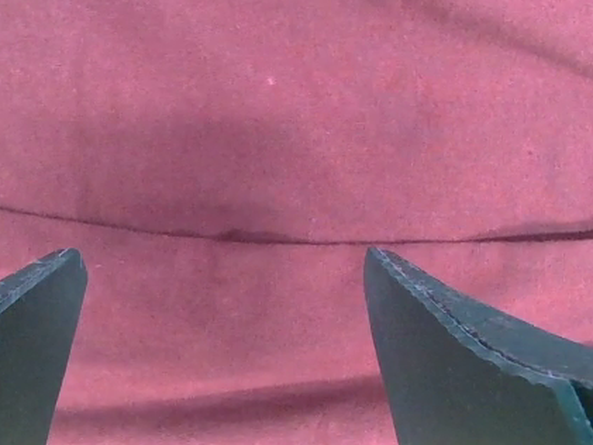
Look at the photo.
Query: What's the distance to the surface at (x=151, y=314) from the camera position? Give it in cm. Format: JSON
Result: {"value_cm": 20.0}
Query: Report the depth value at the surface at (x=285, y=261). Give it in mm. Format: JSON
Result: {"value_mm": 201}
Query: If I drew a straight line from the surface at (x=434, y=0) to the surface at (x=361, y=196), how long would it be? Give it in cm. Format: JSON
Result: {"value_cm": 6.9}
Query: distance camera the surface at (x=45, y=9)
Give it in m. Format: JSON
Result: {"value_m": 0.166}
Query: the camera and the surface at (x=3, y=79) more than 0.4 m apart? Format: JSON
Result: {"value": false}
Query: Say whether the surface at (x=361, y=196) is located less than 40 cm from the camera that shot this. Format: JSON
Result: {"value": true}
